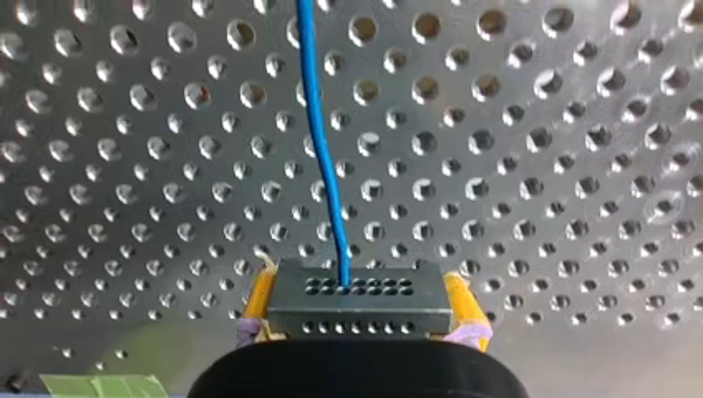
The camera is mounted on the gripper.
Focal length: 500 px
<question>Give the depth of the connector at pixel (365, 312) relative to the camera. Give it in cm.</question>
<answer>10.3 centimetres, roughly.</answer>
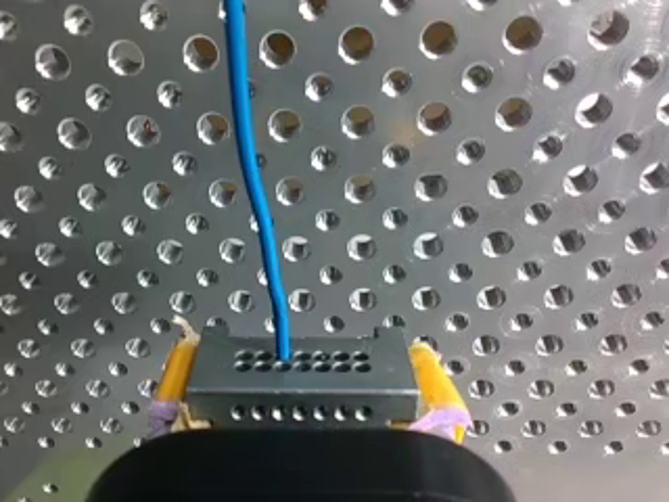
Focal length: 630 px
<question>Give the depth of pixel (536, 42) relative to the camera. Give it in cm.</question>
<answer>15.9 centimetres, roughly.</answer>
